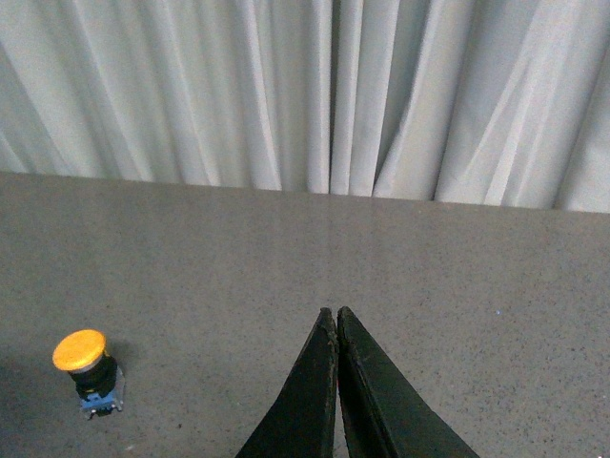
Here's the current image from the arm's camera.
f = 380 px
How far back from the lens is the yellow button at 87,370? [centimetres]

~28.8 cm

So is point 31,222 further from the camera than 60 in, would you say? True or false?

False

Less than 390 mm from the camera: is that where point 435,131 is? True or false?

False

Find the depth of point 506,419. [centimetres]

~30.9 cm

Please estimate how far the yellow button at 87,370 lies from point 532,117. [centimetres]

~58.8 cm

